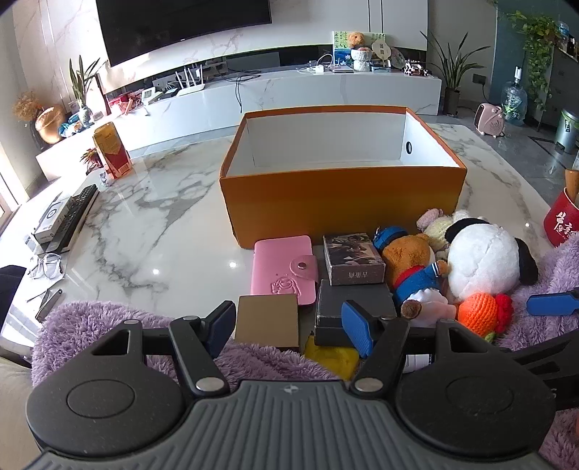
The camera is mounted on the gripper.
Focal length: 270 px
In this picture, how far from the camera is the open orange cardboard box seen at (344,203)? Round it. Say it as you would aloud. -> thirty-one centimetres
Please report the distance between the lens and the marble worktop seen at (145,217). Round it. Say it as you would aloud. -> forty-five centimetres
